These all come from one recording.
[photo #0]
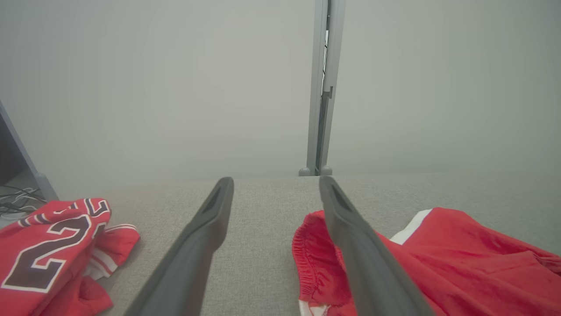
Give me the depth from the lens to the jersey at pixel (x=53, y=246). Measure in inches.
7.2 inches.
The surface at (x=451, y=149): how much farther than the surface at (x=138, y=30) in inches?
7.5 inches.
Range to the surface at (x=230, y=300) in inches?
8.3 inches.
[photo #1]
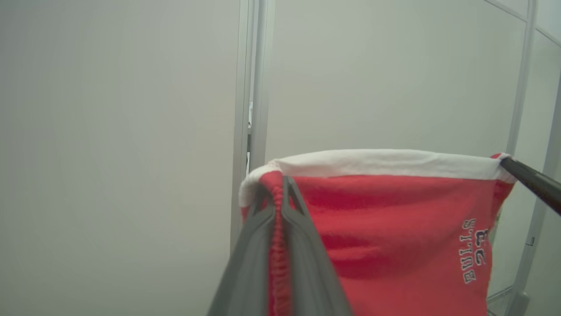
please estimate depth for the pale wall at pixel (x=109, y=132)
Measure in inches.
15.1 inches.
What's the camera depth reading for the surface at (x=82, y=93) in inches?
14.1 inches.
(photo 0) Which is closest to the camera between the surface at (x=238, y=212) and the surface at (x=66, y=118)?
The surface at (x=238, y=212).
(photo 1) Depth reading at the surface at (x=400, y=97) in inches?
24.1 inches.
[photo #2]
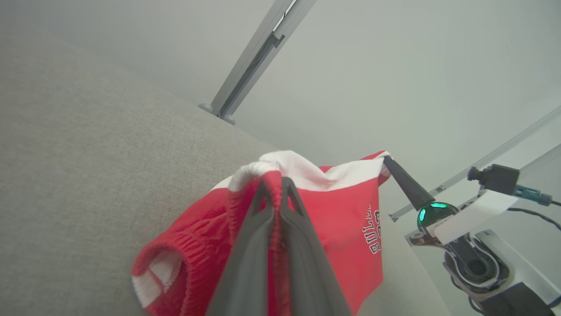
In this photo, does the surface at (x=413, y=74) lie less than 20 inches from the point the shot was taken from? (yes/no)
No.
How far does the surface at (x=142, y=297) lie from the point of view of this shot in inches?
4.8 inches.
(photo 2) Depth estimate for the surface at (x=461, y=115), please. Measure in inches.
29.6 inches.
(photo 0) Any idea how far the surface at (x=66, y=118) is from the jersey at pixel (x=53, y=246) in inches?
25.7 inches.
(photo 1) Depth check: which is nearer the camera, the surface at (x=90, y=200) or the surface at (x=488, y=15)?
The surface at (x=90, y=200).
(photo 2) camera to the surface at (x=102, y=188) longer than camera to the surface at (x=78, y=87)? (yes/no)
No.
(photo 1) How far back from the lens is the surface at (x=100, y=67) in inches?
14.3 inches.
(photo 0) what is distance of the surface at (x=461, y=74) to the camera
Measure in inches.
23.8 inches.
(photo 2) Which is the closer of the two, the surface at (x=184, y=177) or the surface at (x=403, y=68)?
The surface at (x=184, y=177).
